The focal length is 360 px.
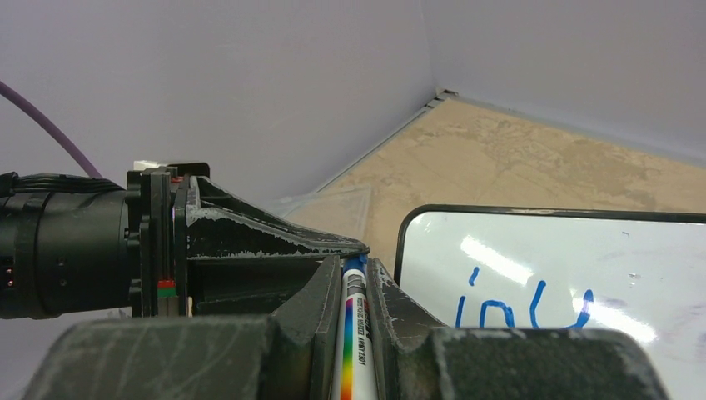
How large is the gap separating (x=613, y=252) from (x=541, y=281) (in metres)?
0.046

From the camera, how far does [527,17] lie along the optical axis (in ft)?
1.741

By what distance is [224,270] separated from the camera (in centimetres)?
15.4

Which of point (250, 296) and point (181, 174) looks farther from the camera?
point (181, 174)

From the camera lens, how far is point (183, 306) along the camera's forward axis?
0.143m

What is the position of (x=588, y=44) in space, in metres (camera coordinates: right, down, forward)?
(0.312, -0.219, 0.487)

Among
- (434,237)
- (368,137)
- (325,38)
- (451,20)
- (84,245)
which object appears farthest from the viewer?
(368,137)

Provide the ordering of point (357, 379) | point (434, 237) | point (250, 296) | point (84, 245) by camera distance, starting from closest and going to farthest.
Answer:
point (357, 379) < point (250, 296) < point (84, 245) < point (434, 237)

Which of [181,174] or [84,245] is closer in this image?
[84,245]

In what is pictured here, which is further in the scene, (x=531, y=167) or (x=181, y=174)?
(x=531, y=167)

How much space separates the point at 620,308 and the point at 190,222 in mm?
242

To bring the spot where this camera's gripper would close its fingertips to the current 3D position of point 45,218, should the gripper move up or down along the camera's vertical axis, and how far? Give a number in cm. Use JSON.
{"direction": "up", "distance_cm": 2.1}

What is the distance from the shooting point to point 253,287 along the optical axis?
0.105 m

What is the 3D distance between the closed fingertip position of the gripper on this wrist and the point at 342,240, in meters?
0.029

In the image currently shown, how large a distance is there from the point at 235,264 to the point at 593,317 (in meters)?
0.213

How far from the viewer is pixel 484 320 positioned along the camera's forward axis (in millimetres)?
85

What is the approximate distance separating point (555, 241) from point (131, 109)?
20.22 inches

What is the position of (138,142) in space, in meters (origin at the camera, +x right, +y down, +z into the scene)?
(-0.305, -0.086, 0.494)

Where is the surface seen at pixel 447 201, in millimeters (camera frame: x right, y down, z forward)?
(129, -6, 533)

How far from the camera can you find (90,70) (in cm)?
43.0

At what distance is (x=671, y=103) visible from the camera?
0.453 metres

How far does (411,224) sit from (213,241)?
0.172 meters

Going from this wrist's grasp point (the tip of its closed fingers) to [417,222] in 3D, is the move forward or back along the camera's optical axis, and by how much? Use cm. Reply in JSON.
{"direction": "forward", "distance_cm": 13.4}

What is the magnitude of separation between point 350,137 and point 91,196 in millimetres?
577

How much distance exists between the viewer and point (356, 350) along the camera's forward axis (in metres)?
0.086

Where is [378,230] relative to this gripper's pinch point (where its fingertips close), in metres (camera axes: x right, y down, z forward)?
(0.029, 0.011, 0.386)

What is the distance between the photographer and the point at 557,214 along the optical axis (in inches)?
9.49
